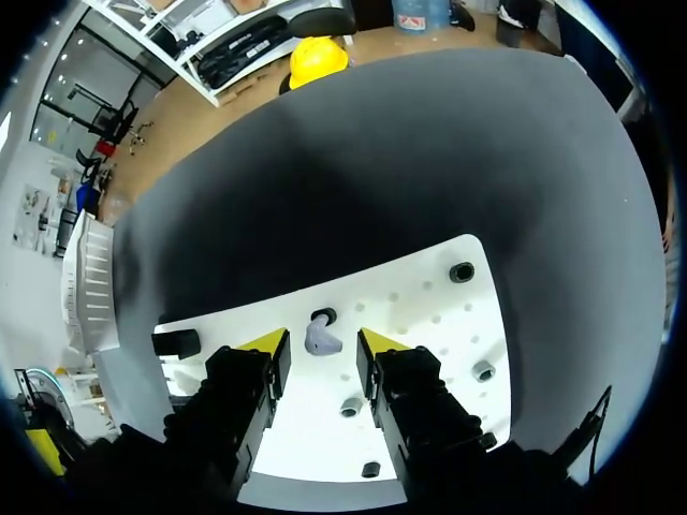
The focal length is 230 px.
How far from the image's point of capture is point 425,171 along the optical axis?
0.450ft

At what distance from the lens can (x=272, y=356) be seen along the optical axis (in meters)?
0.082

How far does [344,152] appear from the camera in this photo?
6.18 inches

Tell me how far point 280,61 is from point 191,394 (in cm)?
200.6

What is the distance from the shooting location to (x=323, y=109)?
0.171m

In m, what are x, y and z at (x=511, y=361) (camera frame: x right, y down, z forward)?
(0.117, 0.072, 0.099)

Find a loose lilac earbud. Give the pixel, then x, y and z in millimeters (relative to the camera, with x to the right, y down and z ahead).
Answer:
(319, 338), at (-5, 42, 102)

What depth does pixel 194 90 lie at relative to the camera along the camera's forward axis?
1647mm

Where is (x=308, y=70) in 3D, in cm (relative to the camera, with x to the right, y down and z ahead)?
(-7.7, -62.5, 60.5)

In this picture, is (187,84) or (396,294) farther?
(187,84)

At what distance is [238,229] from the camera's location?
0.173 meters

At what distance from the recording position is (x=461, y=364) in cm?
10.5

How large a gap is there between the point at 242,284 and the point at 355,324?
0.091m

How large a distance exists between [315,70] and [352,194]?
0.746 m

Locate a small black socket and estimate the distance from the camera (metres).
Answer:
(321, 317), 0.122 metres

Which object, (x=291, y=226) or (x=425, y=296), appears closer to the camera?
(x=425, y=296)

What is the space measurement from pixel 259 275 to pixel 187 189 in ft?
0.469

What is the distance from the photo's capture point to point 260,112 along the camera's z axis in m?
0.194

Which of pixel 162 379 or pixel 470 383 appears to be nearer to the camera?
pixel 470 383
